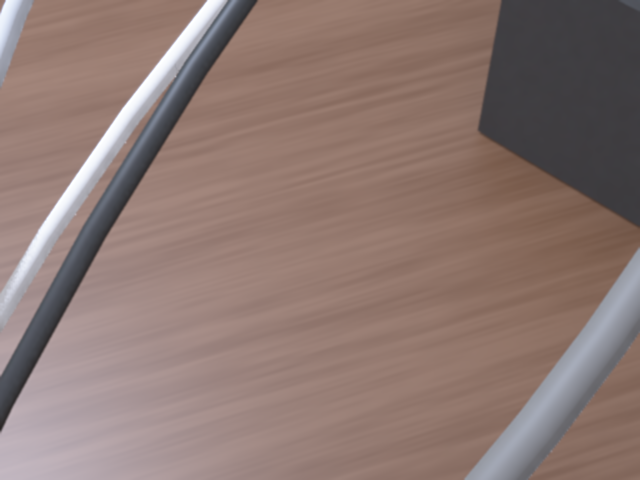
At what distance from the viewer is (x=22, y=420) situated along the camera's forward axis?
445mm

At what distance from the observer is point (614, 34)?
42.2 cm

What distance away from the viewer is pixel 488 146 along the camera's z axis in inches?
20.39

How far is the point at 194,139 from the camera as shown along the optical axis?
0.521 meters

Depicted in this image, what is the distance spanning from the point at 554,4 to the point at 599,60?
0.093 ft

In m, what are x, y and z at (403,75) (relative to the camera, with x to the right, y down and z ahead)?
(0.040, -0.080, 0.542)

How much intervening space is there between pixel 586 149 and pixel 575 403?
0.762 ft

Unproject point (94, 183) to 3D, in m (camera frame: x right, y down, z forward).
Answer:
(-0.045, -0.011, 0.221)

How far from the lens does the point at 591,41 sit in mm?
433

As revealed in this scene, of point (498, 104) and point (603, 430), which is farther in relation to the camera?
point (498, 104)

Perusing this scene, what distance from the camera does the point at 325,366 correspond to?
457 mm

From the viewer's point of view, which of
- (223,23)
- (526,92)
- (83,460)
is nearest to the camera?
(223,23)

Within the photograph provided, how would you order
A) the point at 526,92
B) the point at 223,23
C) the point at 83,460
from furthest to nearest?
the point at 526,92 > the point at 83,460 > the point at 223,23

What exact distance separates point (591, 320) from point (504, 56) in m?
0.222

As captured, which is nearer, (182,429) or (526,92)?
(182,429)

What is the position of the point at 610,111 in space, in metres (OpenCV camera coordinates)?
(0.118, -0.052, 0.453)

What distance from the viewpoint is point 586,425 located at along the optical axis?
443mm

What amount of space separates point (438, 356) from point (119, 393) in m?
0.131

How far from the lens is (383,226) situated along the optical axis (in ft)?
1.621

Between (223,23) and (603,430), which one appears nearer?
(223,23)

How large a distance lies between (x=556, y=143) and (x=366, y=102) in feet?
0.312

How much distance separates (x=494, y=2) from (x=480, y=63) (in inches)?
1.66

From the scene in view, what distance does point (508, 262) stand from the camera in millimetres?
484
